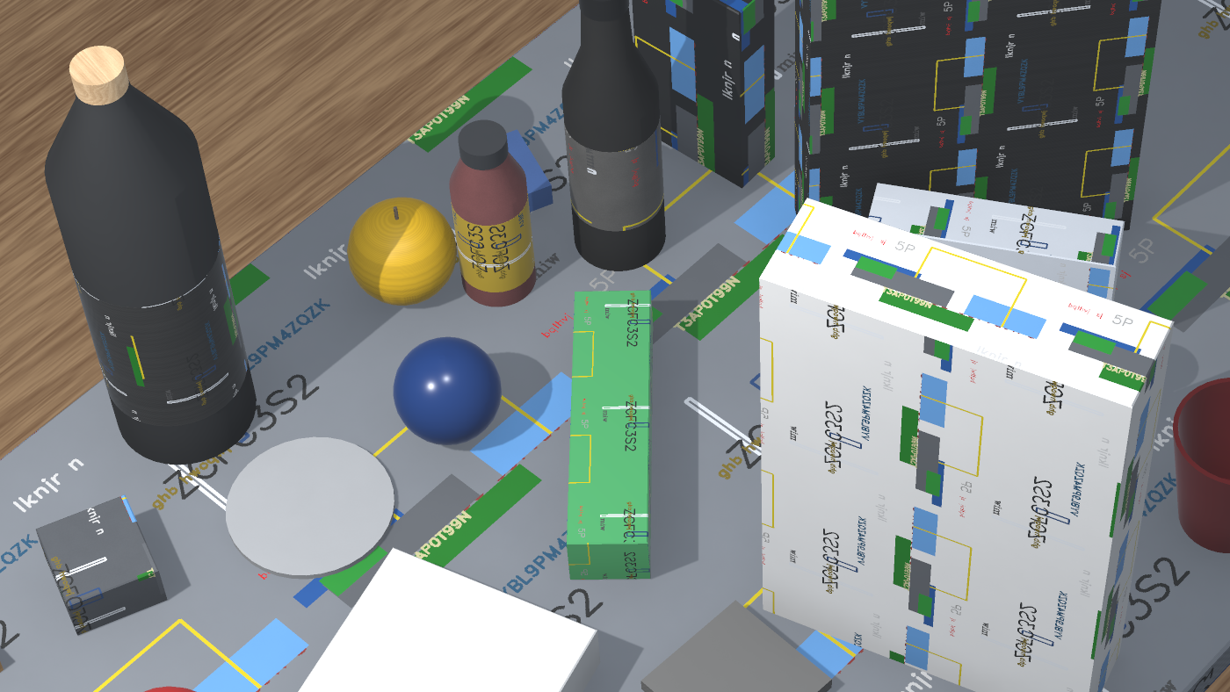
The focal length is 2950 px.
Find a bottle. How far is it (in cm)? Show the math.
Location: (491, 218)
Opposite edges: (454, 217), (529, 208)
Size in pixels = √((529 - 454)² + (217 - 208)²) = 76 px
Actual size ≈ 4.7 cm
Distance = focal length · actual size / size in pixels = 2950 · 4.7 / 76 = 182.4 cm
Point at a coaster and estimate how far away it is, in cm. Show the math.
Location: (310, 508)
Opposite edges: (226, 508), (394, 508)
Size in pixels = 394 - 226 = 168 px
Actual size ≈ 10.3 cm
Distance = focal length · actual size / size in pixels = 2950 · 10.3 / 168 = 180.9 cm
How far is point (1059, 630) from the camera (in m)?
1.617
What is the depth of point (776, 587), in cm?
172.0
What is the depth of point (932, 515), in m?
1.591
